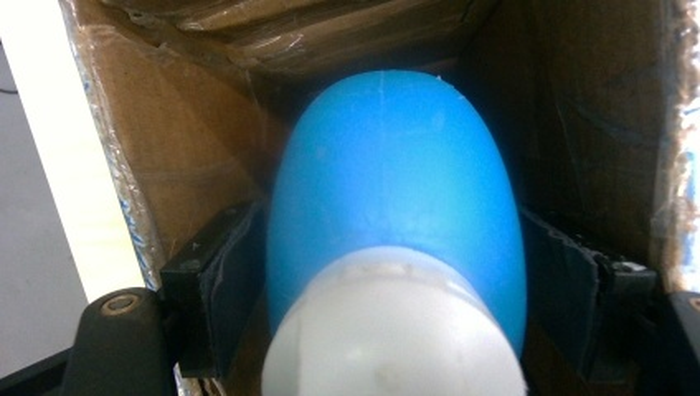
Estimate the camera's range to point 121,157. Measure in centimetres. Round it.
7 centimetres from the camera.

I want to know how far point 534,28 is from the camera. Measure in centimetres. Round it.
It's about 10 centimetres away.

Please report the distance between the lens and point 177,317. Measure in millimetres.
It's 65 millimetres away.

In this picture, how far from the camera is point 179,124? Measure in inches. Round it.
Looks like 4 inches.

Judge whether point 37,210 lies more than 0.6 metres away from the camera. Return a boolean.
true

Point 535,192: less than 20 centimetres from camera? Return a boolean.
true

